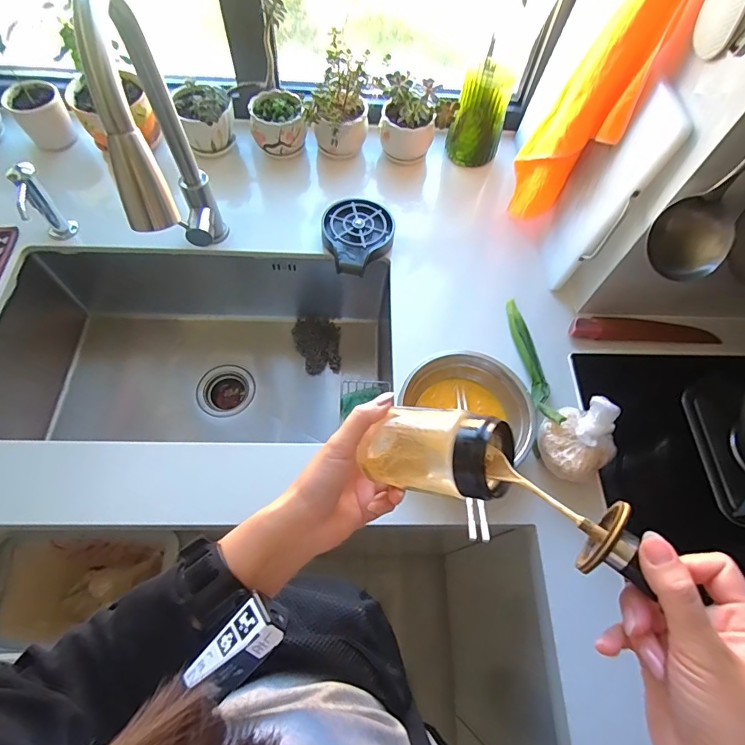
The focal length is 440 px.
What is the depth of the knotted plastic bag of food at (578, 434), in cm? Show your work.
Edge pixels: (592, 396), (591, 476)
Actual size ~ 10.2 cm
Size in the image = sqrt((592 - 591)**2 + (476 - 396)**2) = 80 px
Depth = focal length * actual size / size in the image = 440 * 10.2 / 80 = 56.1 cm
